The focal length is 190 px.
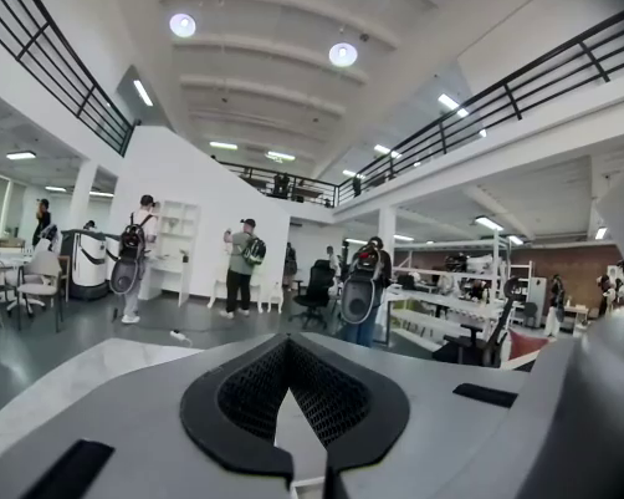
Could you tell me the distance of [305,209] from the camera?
5.446 metres

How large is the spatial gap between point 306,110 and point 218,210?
466.0 cm

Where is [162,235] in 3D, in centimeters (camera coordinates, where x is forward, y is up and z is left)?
(287.6, 24.2, 281.5)

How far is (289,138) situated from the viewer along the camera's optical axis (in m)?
6.719

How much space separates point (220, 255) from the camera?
3314 millimetres

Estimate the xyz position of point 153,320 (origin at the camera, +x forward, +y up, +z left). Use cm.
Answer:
(188.8, -98.1, 205.8)

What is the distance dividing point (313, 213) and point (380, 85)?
396.1 cm

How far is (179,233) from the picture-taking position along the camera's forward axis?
9.824 feet

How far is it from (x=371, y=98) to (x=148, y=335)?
665.4 centimetres

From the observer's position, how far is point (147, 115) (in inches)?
154.82

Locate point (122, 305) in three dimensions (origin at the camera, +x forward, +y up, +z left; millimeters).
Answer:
(1936, -899, 2806)

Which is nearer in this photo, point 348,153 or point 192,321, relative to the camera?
point 192,321

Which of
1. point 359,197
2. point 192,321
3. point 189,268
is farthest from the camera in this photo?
point 359,197

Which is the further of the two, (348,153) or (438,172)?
(348,153)

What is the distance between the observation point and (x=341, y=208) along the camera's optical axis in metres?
5.257

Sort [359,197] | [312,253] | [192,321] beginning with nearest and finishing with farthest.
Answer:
[192,321] < [359,197] < [312,253]

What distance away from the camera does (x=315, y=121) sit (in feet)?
17.849

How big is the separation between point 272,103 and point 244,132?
1.911m

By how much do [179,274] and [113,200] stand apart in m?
2.150

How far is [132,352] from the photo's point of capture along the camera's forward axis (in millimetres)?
407

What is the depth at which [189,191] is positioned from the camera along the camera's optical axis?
10.066ft

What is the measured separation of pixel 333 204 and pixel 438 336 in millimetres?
4645
